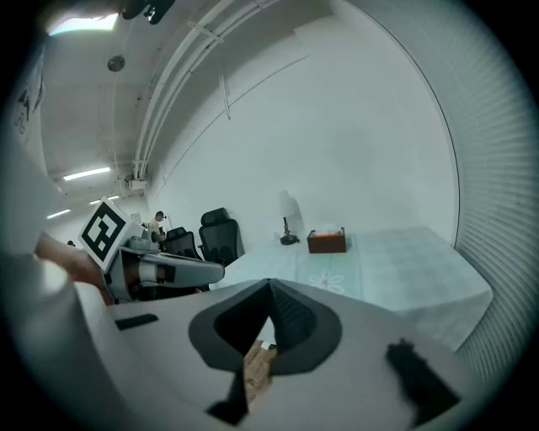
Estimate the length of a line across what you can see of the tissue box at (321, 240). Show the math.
Physical span ≈ 19.4 cm
Opposite edges: (307, 242), (344, 239)
Apparent span = √((344 - 307)² + (242 - 239)²) = 37 px
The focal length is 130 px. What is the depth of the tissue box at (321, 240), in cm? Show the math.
Distance = focal length × physical span / apparent span = 130 × 19.4 / 37 = 68.2 cm
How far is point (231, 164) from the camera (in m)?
1.183
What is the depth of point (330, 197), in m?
0.796
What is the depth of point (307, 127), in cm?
75.2
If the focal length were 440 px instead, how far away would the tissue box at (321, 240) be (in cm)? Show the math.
Distance = focal length × physical span / apparent span = 440 × 19.4 / 37 = 230.7 cm
